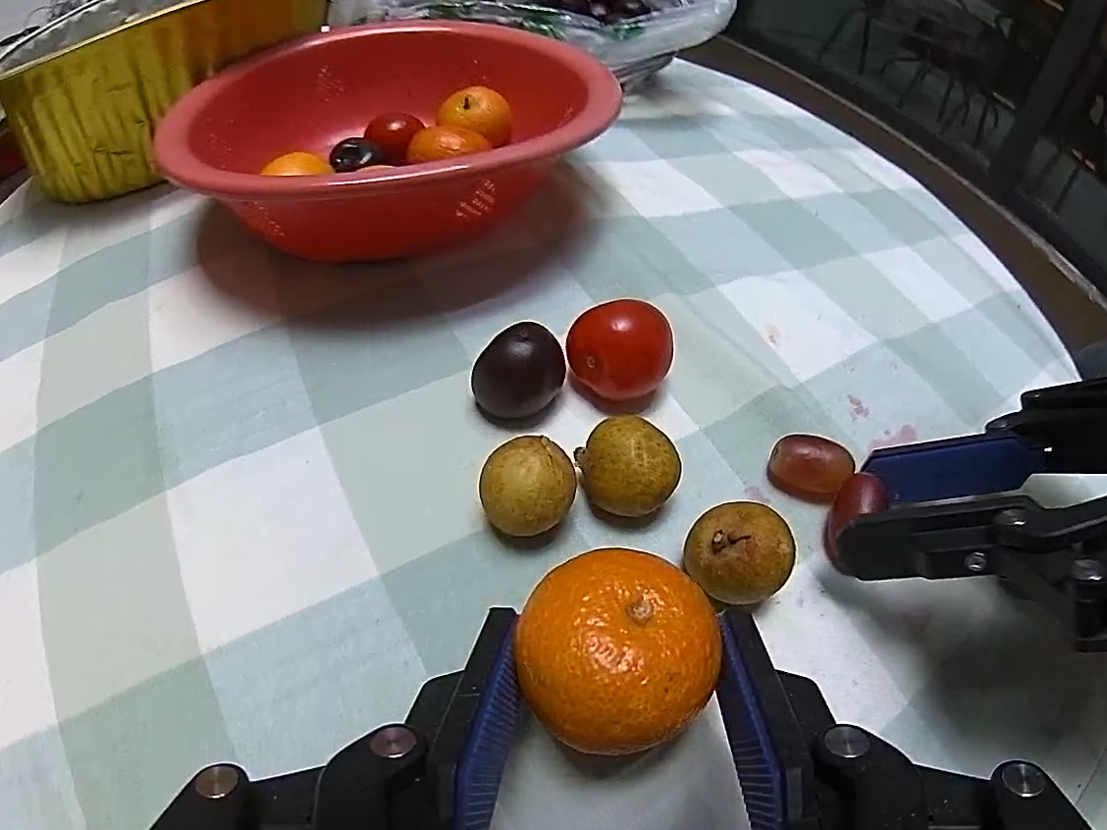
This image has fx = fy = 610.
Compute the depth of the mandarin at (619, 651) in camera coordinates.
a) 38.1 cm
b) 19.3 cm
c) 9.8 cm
c) 9.8 cm
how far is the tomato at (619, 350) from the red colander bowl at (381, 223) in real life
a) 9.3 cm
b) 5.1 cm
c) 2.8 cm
a) 9.3 cm
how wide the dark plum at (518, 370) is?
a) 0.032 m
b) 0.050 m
a) 0.032 m
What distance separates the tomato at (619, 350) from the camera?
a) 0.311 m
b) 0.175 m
b) 0.175 m
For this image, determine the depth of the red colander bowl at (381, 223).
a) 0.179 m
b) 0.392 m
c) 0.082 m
a) 0.179 m
